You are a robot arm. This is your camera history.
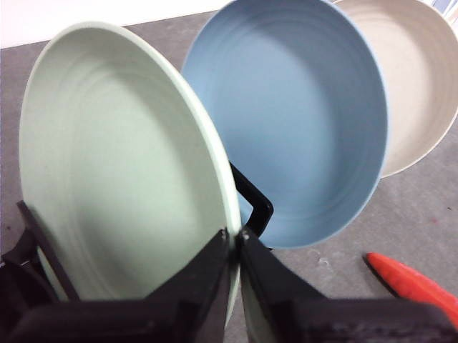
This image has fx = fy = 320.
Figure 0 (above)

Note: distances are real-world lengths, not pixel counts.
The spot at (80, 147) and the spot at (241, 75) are 6.2 inches apart.
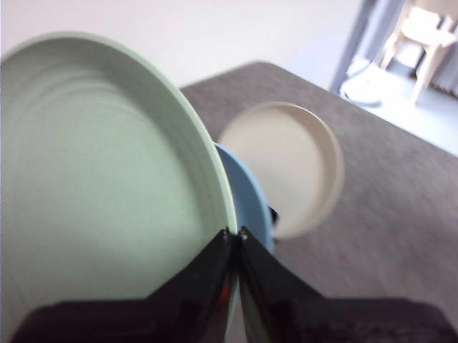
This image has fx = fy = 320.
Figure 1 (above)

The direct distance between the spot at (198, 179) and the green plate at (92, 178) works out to 2.4 inches.
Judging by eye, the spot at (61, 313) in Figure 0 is 2.1 inches from the camera.
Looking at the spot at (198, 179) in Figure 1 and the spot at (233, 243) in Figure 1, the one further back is the spot at (198, 179) in Figure 1.
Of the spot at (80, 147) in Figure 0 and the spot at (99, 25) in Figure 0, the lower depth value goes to the spot at (99, 25) in Figure 0.
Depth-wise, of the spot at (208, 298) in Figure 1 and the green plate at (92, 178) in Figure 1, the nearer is the spot at (208, 298) in Figure 1.
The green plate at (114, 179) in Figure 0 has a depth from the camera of 7.4 inches.
